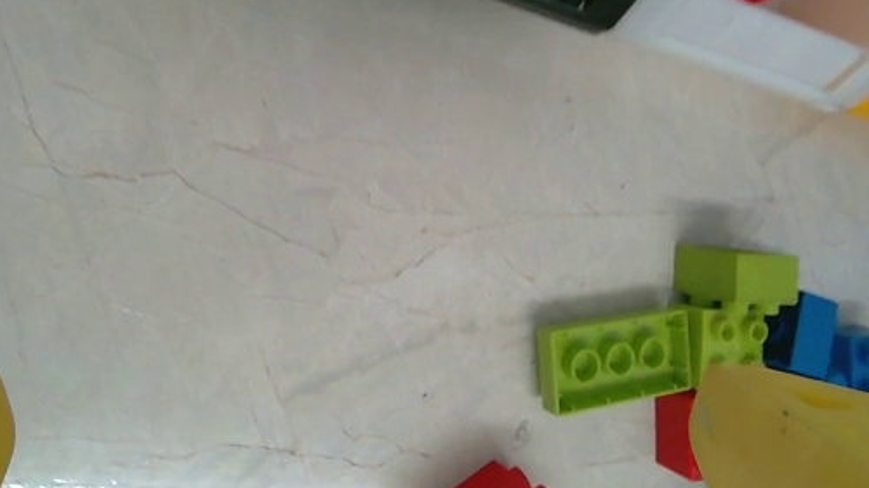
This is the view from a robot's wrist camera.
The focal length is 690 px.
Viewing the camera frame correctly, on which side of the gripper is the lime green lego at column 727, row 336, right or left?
right
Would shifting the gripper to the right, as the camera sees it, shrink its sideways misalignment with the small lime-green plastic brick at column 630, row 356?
yes
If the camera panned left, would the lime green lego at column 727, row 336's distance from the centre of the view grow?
yes
